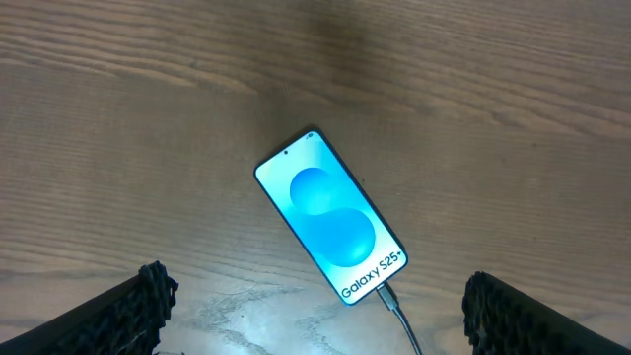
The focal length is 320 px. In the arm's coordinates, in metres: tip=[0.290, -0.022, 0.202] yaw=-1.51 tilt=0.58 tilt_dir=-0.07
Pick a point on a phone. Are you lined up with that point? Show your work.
Phone: at (327, 210)
Spot straight below the gripper: (298, 240)
Gap right in the image ~ 0.027 m
Gap up in the image ~ 0.027 m
Image right, in the arm's axes = (cos(yaw), sin(yaw)) = (cos(-1.51), sin(-1.51)) = (0.061, -0.998)
Image up, in the arm's axes = (-sin(yaw), cos(yaw)) = (0.998, 0.061)
Move = gap right * image right + gap up * image up = 0.027 * (0.061, -0.998) + 0.027 * (0.998, 0.061) = (0.029, -0.025) m
Goal = tip + move = (0.290, -0.022) + (0.029, -0.025) = (0.319, -0.047) m
Distance to move = sqrt(0.029**2 + (-0.025)**2) = 0.038 m
Lined up (within 0.02 m)? 0.038 >= 0.02, so no
